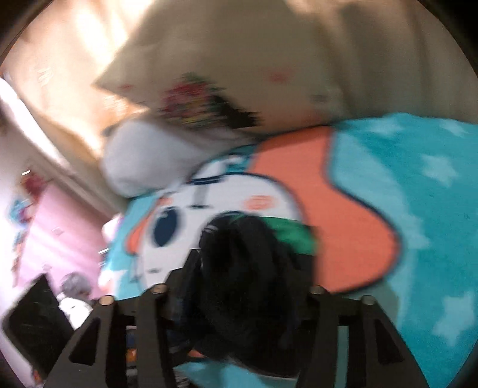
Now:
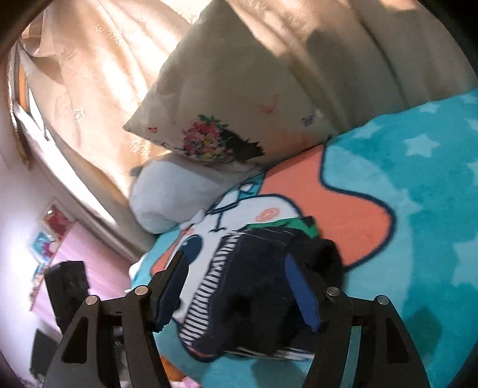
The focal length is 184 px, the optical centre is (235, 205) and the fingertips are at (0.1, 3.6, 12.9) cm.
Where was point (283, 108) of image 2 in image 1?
[294, 80]
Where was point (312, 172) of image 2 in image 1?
[316, 160]
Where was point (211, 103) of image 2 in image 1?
[203, 61]
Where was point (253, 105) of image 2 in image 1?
[258, 69]
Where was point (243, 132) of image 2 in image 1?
[239, 100]
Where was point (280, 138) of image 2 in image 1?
[282, 112]
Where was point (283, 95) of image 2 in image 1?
[297, 64]
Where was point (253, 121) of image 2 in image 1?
[254, 89]
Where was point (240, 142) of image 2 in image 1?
[234, 109]
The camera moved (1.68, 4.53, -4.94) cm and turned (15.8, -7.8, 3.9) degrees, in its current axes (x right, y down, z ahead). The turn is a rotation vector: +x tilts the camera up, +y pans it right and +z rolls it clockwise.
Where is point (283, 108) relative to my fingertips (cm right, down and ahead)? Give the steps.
Match in image 1: (294, 80)
Lens distortion: too large to triangulate
Depth ~ 25.4 cm
Right of the camera ~ 7.5 cm
Down from the camera ~ -15.2 cm
Offset = (right, down, depth) - fingertips = (7.5, -15.2, 25.4) - (0.1, 3.6, 12.9) = (7.4, -18.8, 12.5) cm
If I closed now, would that point be between the fingertips? no
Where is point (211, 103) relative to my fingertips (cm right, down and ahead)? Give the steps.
Match in image 1: (203, 61)
Lens distortion: too large to triangulate
Depth ~ 25.3 cm
Right of the camera ~ -3.8 cm
Down from the camera ~ -15.8 cm
Offset = (right, down, depth) - fingertips = (-3.8, -15.8, 25.3) - (0.1, 3.6, 12.9) = (-3.9, -19.4, 12.4) cm
If I closed now, would that point be between the fingertips? no
